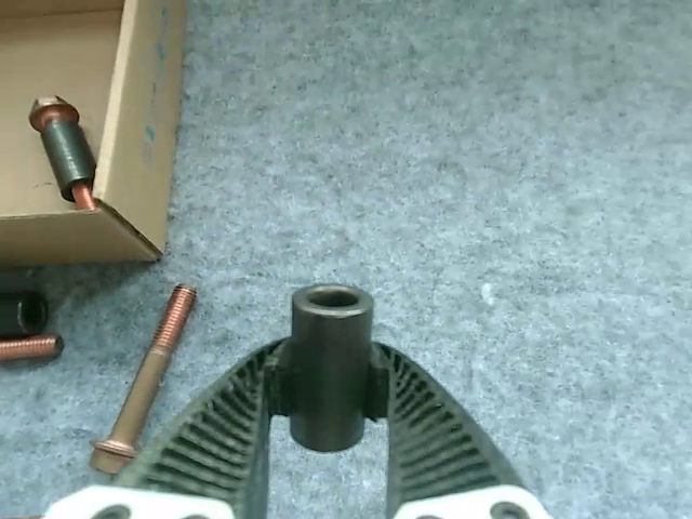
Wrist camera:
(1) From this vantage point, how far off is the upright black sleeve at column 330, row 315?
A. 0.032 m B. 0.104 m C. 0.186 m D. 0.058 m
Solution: B
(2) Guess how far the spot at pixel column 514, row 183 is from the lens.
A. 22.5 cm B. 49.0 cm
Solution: A
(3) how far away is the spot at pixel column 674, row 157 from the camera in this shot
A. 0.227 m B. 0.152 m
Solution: A
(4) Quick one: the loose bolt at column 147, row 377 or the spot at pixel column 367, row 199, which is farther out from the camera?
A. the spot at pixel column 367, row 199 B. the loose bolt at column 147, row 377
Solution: A
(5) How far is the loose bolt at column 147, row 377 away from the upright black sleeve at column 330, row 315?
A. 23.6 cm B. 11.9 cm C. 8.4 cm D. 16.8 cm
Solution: B
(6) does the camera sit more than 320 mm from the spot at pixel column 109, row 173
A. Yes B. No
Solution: B
